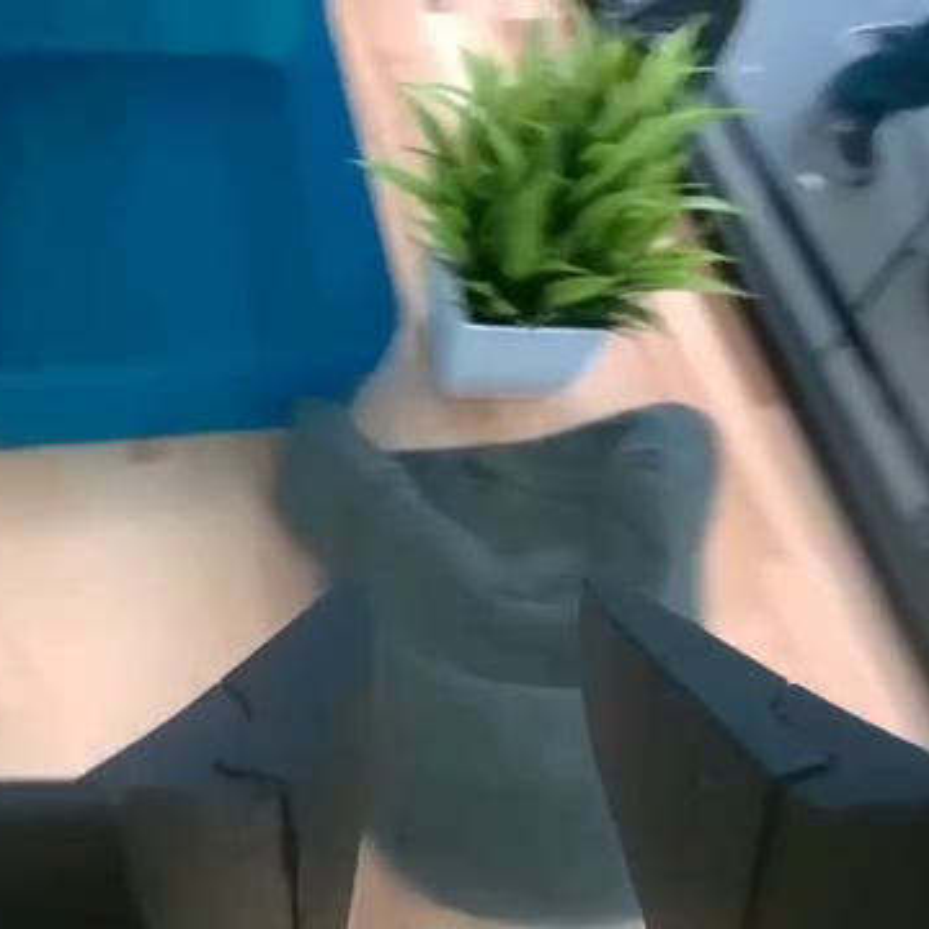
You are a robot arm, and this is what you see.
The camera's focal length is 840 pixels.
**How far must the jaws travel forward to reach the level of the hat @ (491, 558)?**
about 6.5 inches

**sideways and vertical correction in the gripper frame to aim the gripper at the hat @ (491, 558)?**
right by 0.6 inches, down by 3.0 inches

